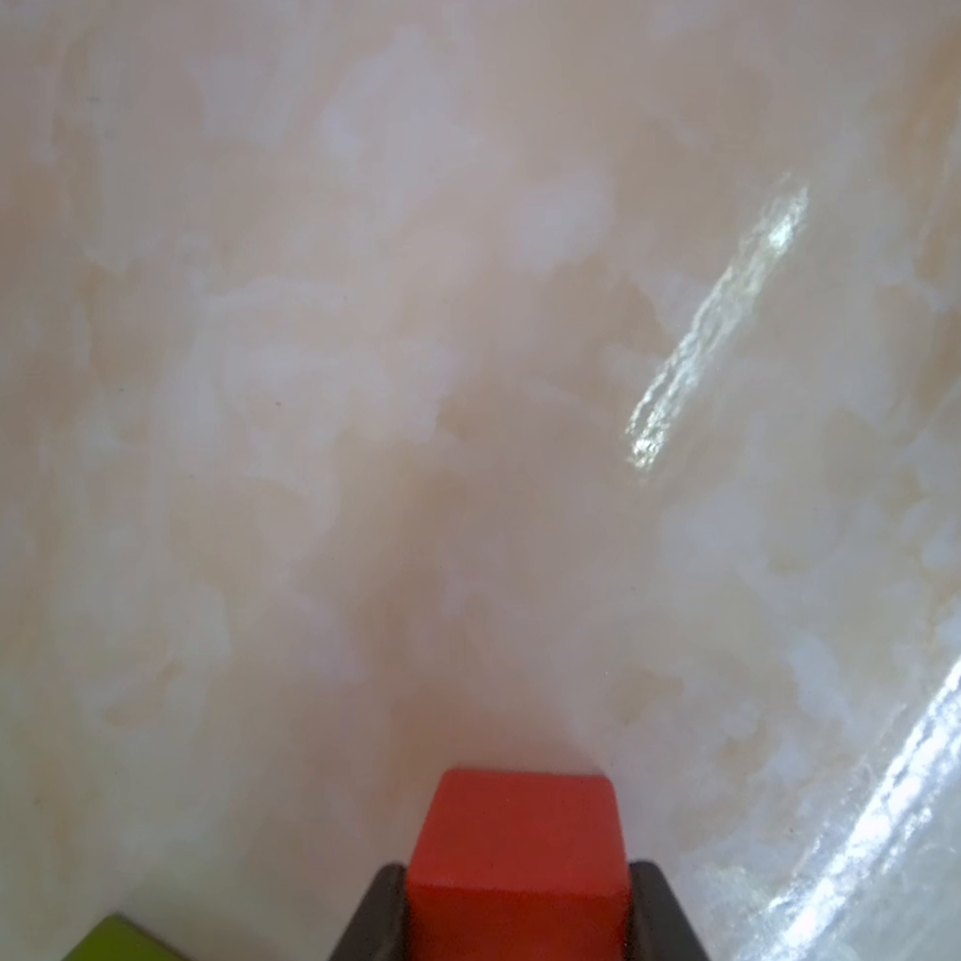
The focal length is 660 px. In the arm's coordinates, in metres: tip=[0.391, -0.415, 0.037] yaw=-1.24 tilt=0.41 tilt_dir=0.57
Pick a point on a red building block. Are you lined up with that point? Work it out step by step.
Red building block: pixel (515, 923)
Spot straight below the gripper: (518, 894)
Error right in the picture ~ 0.001 m
Error up in the picture ~ 0.005 m (measured parallel to the ground, though from here the point appears below the landing spot)
Picture right, in the arm's axes = (cos(yaw), sin(yaw)) = (cos(-1.24), sin(-1.24)) = (0.325, -0.946)
Picture up, in the arm's axes = (-sin(yaw), cos(yaw)) = (0.946, 0.325)
Move = error right * picture right + error up * picture up = 0.001 * (0.325, -0.946) + 0.005 * (0.946, 0.325) = (0.005, 0.001) m
Goal = tip + move = (0.391, -0.415) + (0.005, 0.001) = (0.396, -0.414) m
Length of the move = sqrt(0.005**2 + 0.001**2) = 0.005 m
Lined up (within 0.02 m)? 0.005 < 0.02, so yes
